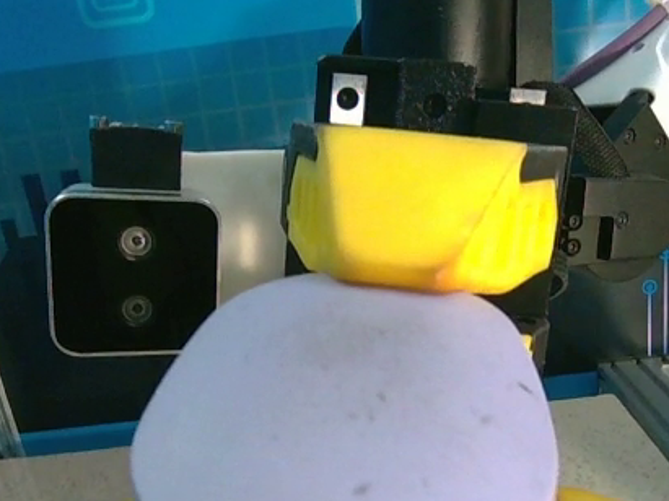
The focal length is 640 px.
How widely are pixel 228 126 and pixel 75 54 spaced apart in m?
0.170

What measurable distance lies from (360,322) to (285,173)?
0.288 ft

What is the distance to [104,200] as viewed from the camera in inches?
6.30

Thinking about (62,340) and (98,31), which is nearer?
(62,340)

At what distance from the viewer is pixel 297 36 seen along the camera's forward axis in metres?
0.659

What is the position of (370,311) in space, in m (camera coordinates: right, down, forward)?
(0.004, 0.007, 0.074)

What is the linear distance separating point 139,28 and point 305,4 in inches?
6.73

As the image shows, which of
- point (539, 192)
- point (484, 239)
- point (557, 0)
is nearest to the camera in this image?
point (484, 239)

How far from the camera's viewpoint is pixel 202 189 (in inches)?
7.08

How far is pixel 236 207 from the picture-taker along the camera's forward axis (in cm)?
17.9

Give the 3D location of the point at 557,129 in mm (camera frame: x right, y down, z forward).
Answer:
(52, -28, 147)

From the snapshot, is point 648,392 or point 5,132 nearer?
point 648,392

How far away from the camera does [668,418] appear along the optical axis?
58.2 cm

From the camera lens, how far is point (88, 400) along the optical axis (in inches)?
30.45

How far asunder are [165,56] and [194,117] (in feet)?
0.220

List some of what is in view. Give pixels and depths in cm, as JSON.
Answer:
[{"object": "case", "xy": [345, 451], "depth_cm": 5.1}]

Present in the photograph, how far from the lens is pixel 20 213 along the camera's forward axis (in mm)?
719

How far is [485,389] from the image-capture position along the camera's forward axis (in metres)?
0.060
